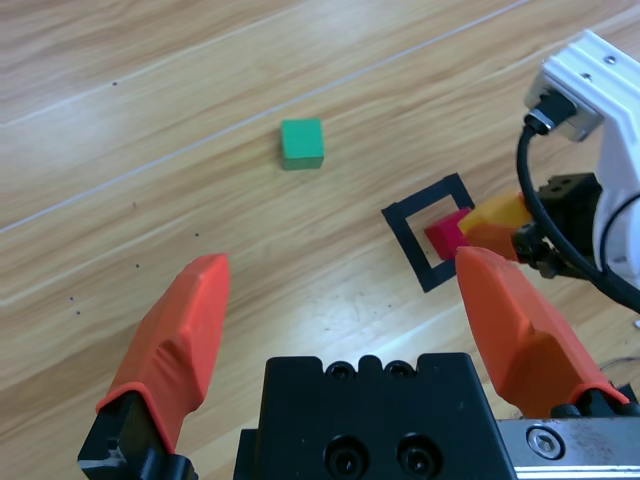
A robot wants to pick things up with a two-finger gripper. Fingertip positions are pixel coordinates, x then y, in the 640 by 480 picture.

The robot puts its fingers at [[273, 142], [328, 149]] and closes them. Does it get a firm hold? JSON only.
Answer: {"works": true}

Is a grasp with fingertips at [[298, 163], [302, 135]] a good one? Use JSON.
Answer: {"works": false, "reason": "too_narrow"}

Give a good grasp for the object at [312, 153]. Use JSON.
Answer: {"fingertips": [[271, 150], [328, 148]]}

